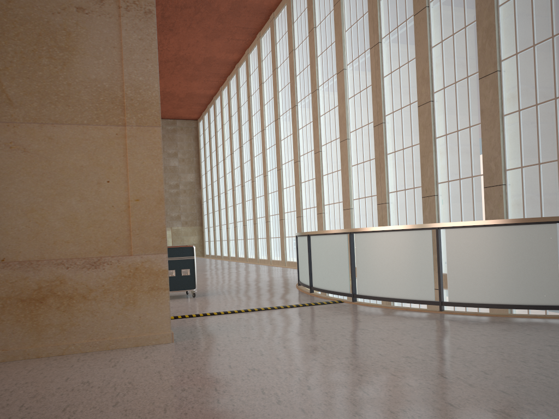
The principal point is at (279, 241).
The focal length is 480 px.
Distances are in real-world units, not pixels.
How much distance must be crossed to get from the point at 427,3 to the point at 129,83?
565 inches

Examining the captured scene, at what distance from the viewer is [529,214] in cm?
1413

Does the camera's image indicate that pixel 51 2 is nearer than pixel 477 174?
Yes

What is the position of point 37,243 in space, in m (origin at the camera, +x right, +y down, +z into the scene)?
(-3.64, 0.03, 7.27)

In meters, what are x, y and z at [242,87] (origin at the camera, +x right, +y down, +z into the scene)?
(-3.21, -13.41, 42.15)

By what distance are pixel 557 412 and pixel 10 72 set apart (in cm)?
811

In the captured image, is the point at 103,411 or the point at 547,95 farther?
the point at 547,95

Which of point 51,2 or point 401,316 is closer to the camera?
point 51,2

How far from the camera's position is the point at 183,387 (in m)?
5.41

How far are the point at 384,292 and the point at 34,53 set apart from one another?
7.94 m

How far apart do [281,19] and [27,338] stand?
3039 centimetres

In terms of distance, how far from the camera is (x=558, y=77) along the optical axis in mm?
13030

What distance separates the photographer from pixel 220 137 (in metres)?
51.1

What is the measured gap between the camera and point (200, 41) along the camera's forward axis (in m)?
37.8

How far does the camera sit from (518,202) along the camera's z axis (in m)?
14.5

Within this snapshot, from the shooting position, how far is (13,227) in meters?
7.16

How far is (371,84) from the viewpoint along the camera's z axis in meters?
21.8

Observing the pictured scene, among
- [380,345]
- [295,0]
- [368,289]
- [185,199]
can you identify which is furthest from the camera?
[185,199]

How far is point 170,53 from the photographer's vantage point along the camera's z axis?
1572 inches

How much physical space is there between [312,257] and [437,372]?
8.18 meters

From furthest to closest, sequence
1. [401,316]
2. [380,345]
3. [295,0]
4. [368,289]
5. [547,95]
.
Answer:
[295,0] → [547,95] → [368,289] → [401,316] → [380,345]

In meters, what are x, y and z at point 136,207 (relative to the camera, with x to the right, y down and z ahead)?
(-2.28, -0.54, 7.72)

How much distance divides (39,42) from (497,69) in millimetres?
12971
